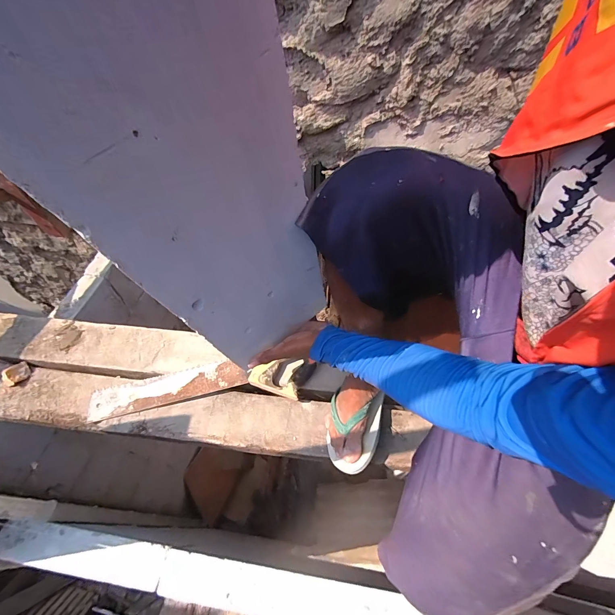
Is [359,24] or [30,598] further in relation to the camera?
[30,598]

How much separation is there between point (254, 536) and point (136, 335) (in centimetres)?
187.3

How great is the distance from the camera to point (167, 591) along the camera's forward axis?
629 mm

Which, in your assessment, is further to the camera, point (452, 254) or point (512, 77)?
point (512, 77)

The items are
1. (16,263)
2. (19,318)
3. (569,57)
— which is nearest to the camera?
(569,57)

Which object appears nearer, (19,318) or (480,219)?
(480,219)

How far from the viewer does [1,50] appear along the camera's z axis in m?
0.146

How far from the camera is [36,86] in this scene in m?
0.161

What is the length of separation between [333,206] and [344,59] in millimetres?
441

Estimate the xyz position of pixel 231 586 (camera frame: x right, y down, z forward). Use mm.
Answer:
(-155, 572, 633)

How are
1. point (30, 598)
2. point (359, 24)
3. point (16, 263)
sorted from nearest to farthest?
point (359, 24) < point (16, 263) < point (30, 598)

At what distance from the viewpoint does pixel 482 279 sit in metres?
0.386

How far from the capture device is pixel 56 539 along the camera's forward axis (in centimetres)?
66.8

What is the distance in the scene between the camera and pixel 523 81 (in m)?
0.595

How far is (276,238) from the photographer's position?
0.373 metres

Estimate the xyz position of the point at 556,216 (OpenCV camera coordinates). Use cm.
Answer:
(18.6, -6.8, 23.0)

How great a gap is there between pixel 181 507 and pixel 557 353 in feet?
5.913

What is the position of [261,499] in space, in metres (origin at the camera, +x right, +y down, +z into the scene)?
(-0.339, 1.420, 2.285)

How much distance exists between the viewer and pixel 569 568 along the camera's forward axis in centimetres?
30.8

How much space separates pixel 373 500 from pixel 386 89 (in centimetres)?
227.5

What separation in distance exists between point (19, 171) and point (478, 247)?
1.440ft

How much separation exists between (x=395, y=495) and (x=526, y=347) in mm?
2117

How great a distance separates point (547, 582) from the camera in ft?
0.996
